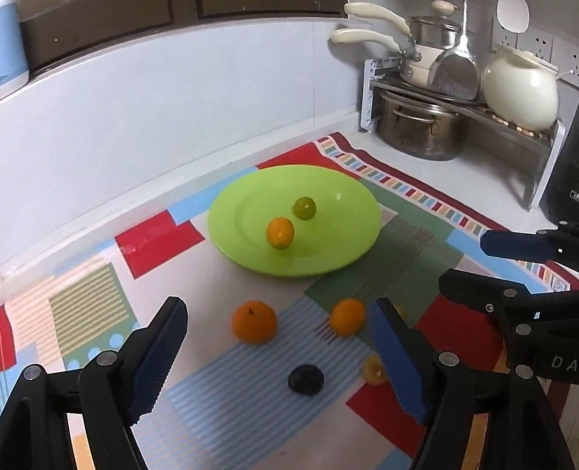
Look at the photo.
| depth to the point at (402,285) | 29.2cm |
| farther from camera (the point at (179,361) vs the point at (367,4)) | the point at (367,4) |
| the point at (222,392) distance from viewpoint | 21.3cm |
| camera depth of the point at (348,435) | 18.4cm |
| the point at (280,85) range from camera | 41.6cm |
